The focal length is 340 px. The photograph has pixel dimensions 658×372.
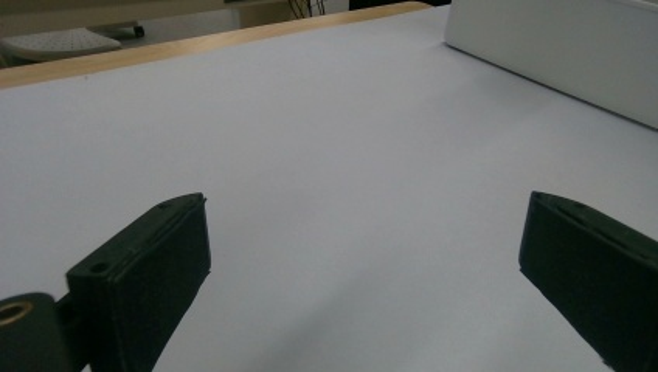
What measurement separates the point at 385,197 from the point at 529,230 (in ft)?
0.420

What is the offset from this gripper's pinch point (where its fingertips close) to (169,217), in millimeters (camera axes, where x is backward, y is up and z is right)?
(39, 0, -45)

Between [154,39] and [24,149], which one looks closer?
[24,149]

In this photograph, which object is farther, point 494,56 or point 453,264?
point 494,56

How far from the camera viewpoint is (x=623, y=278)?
0.222 feet

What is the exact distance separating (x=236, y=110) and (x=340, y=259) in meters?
0.164

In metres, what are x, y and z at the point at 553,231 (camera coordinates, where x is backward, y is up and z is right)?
(-0.084, -0.012, 0.056)

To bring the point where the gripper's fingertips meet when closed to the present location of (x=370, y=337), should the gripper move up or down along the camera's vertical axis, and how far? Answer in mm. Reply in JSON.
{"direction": "down", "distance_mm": 61}

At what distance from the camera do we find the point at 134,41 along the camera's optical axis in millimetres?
1795

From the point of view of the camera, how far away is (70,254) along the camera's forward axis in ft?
0.552

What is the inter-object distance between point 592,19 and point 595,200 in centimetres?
19.1

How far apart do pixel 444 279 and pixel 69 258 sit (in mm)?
192

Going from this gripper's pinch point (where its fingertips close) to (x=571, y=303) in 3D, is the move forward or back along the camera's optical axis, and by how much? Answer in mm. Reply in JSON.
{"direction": "back", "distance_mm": 34}

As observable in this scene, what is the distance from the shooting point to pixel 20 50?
139.7cm

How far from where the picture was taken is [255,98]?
29.7 centimetres

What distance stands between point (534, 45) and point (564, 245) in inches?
14.05

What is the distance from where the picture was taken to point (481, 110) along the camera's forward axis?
0.316m

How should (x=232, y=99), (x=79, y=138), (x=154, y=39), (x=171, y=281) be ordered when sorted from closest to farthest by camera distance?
1. (x=171, y=281)
2. (x=79, y=138)
3. (x=232, y=99)
4. (x=154, y=39)

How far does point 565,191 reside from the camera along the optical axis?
0.239 meters

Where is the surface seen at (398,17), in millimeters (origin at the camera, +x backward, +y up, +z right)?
(-506, 254, 103)

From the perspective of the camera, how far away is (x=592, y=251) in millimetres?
74

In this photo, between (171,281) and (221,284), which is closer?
(171,281)

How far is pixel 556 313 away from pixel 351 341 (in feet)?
0.347

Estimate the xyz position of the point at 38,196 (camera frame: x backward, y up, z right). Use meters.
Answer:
(-0.195, -0.006, -0.170)

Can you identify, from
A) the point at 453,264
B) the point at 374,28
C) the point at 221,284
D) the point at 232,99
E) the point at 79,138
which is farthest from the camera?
the point at 374,28

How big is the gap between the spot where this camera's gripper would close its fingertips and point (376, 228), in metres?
0.089

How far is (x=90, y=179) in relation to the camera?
20.9 centimetres
